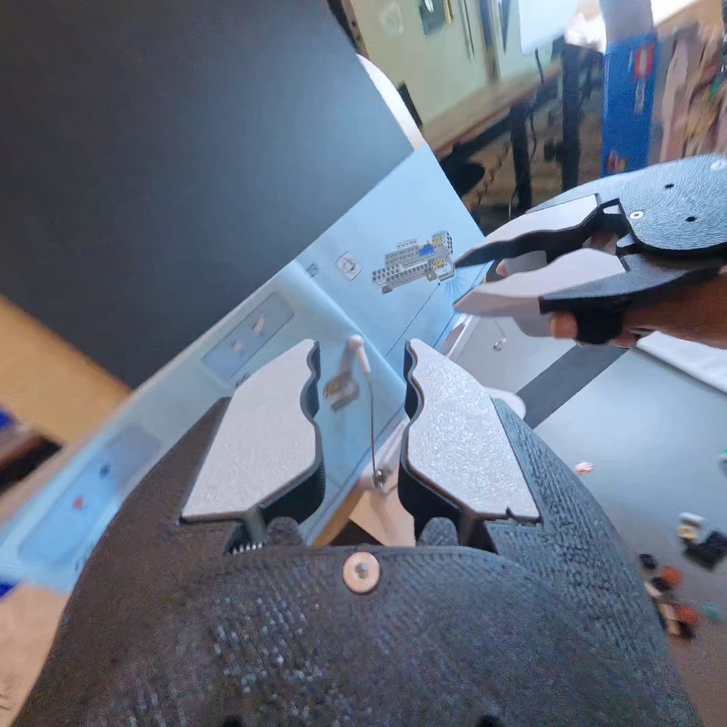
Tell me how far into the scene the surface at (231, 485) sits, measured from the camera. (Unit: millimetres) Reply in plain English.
The estimated depth of the surface at (231, 485) from the camera is 67mm.
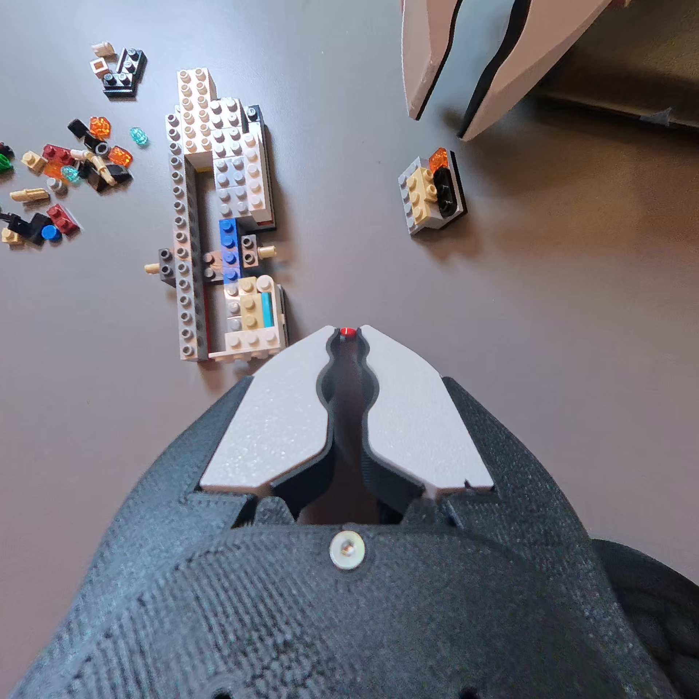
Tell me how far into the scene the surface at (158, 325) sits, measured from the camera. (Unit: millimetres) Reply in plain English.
The estimated depth of the surface at (158, 325) from the camera is 152mm.
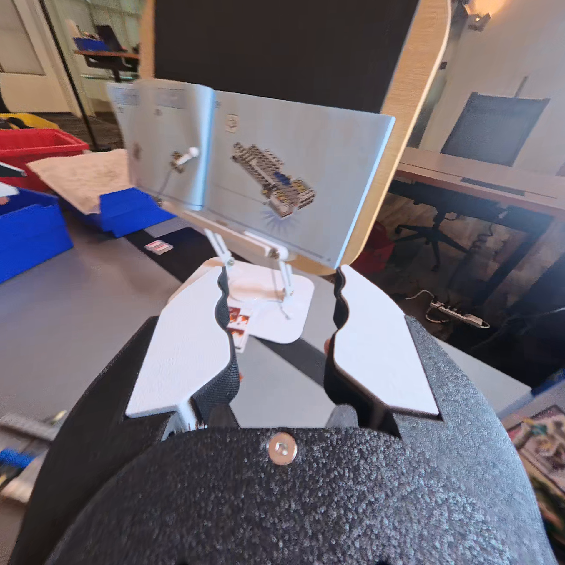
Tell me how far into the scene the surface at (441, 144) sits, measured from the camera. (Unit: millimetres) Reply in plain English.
The estimated depth of the surface at (441, 144) from the camera is 4979mm.
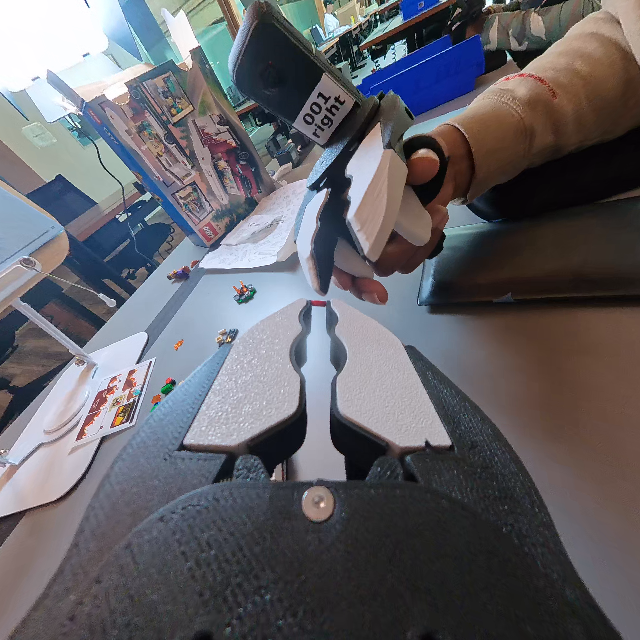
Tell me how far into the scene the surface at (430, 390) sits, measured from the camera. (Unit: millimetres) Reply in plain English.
The estimated depth of the surface at (430, 390) from the camera is 79mm.
